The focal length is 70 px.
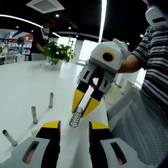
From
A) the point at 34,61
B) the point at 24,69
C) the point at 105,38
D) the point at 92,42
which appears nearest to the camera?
the point at 24,69

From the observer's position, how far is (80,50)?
15.738ft

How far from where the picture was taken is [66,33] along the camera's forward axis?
441.0 centimetres

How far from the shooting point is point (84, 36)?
14.390ft

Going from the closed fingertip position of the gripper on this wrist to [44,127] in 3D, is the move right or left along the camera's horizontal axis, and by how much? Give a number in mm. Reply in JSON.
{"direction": "left", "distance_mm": 41}

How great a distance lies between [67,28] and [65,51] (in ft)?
14.475

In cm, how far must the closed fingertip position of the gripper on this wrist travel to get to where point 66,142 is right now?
8.9

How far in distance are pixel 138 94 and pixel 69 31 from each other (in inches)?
210.90

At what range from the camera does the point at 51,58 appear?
2.376ft

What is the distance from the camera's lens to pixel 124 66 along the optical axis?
0.283 metres

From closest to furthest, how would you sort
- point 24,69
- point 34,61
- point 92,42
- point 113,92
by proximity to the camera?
point 24,69, point 34,61, point 113,92, point 92,42

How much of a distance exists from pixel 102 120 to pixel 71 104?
14.2 cm

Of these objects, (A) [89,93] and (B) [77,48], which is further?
(B) [77,48]

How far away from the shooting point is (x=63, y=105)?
0.884 ft

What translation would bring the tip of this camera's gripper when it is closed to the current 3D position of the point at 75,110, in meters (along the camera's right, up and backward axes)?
(-0.008, 0.009, -0.030)

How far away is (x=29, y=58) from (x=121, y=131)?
1632 millimetres

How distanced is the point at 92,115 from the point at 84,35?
5.069 meters

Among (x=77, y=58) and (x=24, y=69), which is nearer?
(x=24, y=69)

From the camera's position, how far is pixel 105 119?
258 mm

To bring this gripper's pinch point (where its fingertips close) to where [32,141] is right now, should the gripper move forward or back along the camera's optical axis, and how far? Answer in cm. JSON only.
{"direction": "back", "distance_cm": 7.1}

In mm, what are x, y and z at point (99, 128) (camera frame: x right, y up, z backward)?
(22, -57, -82)

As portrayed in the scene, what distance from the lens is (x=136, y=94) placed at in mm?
243

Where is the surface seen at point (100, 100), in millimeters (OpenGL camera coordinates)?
(35, -34, -152)

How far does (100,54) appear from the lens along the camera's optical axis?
0.147 meters

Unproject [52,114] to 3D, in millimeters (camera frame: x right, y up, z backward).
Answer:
(-102, -99, -211)

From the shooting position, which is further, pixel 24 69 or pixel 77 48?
pixel 77 48

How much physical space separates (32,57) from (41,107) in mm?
1337
